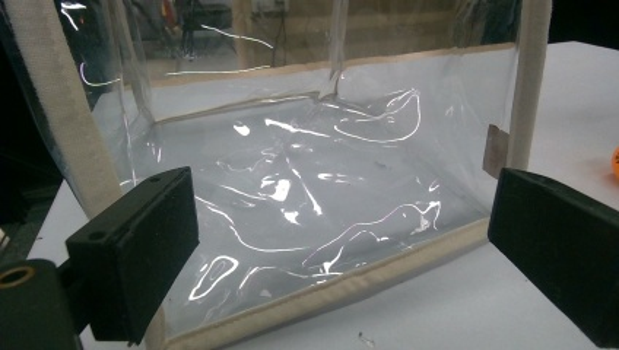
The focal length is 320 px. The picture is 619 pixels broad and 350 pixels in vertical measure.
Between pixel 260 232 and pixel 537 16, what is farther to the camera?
pixel 260 232

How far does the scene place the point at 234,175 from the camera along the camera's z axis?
23.5 centimetres

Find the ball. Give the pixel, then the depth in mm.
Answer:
(615,165), 230 mm

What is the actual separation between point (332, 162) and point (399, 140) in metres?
0.076

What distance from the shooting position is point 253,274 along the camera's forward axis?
0.164 metres

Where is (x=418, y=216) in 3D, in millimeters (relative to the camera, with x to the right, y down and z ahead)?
(71, 27, 203)

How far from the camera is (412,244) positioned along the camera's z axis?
184mm

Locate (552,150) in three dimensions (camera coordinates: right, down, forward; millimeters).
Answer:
(217, -21, 278)

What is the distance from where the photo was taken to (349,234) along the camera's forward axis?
7.45 inches

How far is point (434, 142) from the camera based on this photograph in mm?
289

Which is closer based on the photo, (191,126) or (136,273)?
(136,273)

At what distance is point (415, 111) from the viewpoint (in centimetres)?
34.6

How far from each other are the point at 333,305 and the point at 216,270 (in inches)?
2.50

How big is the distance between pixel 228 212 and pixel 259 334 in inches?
3.38

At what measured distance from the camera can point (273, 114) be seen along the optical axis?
0.323 meters

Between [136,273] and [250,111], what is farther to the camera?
[250,111]

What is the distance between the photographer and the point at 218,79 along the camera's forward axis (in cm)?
41.2

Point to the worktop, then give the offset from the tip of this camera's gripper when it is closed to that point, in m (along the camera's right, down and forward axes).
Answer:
(467, 299), offset (0.067, 0.054, 0.040)
